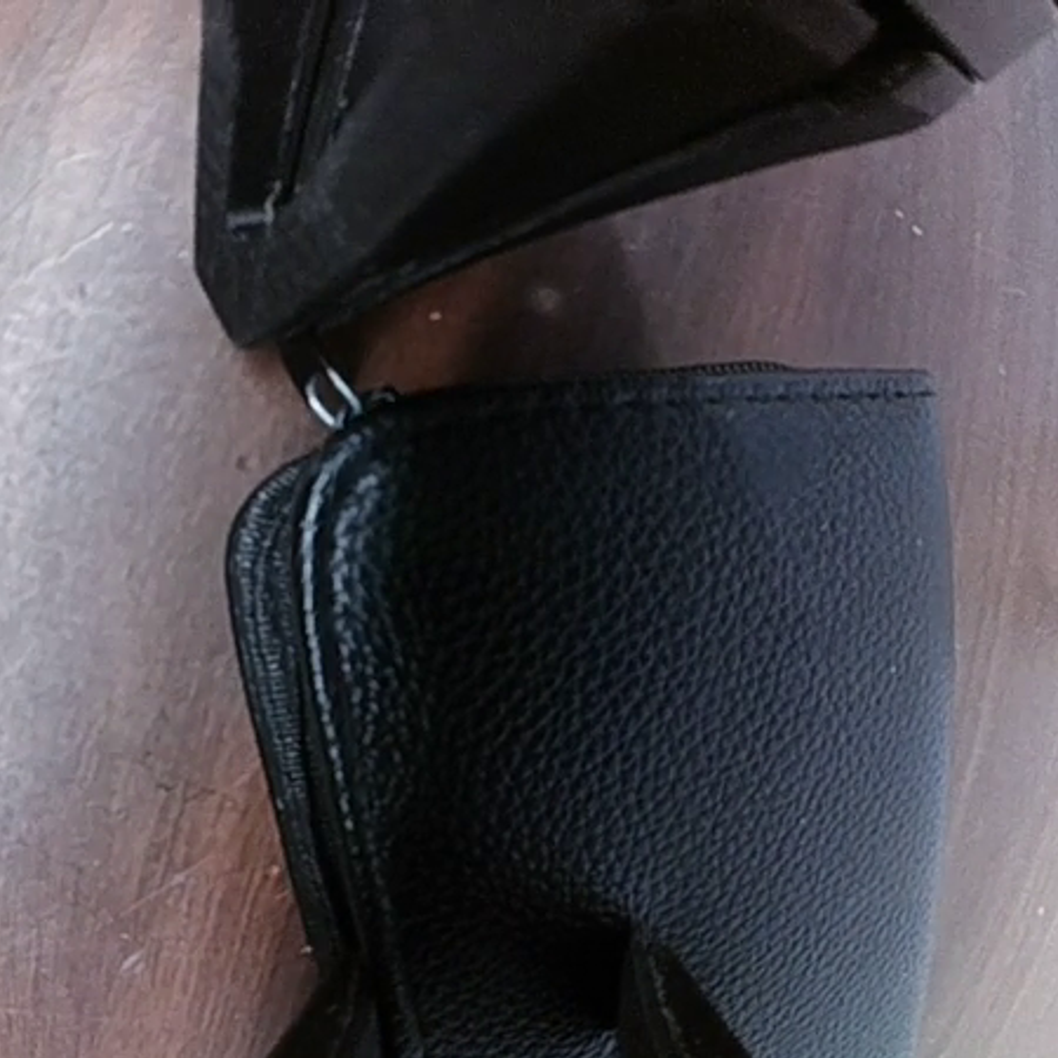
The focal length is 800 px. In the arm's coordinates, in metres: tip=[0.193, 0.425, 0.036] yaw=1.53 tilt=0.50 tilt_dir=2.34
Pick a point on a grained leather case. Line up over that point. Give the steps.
Grained leather case: at (598, 647)
Going straight down, the gripper lands at: (504, 986)
Gap right in the image ≈ 0.009 m
Gap up in the image ≈ 0.044 m
Image right, in the arm's axes = (cos(yaw), sin(yaw)) = (cos(1.53), sin(1.53)) = (0.041, 0.999)
Image up, in the arm's axes = (-sin(yaw), cos(yaw)) = (-0.999, 0.041)
Move = gap right × image right + gap up × image up = 0.009 × (0.041, 0.999) + 0.044 × (-0.999, 0.041) = (-0.044, 0.011) m
Goal = tip + move = (0.193, 0.425) + (-0.044, 0.011) = (0.149, 0.436) m
Length of the move = √((-0.044)² + 0.011²) = 0.045 m
Lined up to begin with (within 0.02 m)? 0.045 ≥ 0.02, so no
